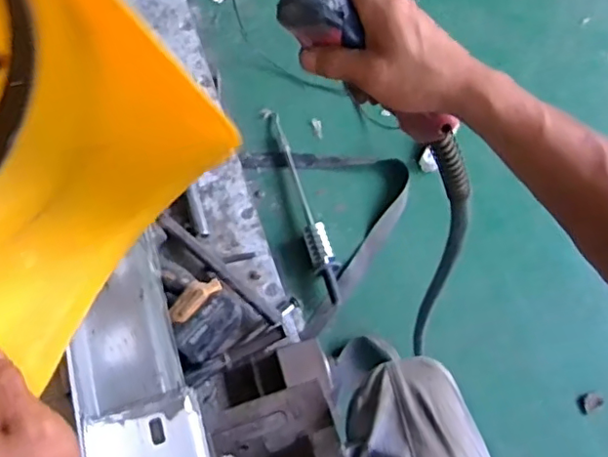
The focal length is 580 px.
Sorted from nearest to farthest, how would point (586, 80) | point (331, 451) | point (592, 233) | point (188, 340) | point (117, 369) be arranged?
point (592, 233)
point (117, 369)
point (331, 451)
point (188, 340)
point (586, 80)

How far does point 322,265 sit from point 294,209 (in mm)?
186

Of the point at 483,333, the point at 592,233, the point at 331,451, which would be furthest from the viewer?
the point at 483,333

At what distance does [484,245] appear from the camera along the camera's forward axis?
1549mm

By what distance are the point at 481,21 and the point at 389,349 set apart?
110.9 centimetres

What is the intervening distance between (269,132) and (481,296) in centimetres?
75.6

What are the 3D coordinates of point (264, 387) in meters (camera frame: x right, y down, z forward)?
(-0.059, 0.237, 0.874)

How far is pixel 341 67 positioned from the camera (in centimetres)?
40.5

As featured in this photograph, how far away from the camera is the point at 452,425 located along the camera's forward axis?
623mm

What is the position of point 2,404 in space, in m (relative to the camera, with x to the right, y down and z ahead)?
(-0.166, 0.097, 0.322)

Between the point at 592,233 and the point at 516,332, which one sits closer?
the point at 592,233

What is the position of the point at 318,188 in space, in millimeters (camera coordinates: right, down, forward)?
(41, -112, 1619)

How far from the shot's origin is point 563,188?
1.262 ft

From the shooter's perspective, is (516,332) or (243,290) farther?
(516,332)

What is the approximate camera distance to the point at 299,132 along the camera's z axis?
5.819 feet

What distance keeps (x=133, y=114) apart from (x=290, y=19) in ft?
0.444

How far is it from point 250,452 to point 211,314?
0.273 meters

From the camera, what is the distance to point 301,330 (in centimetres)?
148.4

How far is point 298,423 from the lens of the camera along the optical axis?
26.14 inches

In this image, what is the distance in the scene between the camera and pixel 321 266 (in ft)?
4.984

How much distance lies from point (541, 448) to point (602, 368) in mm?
258

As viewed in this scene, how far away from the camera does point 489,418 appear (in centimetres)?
149.8

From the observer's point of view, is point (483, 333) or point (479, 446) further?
point (483, 333)
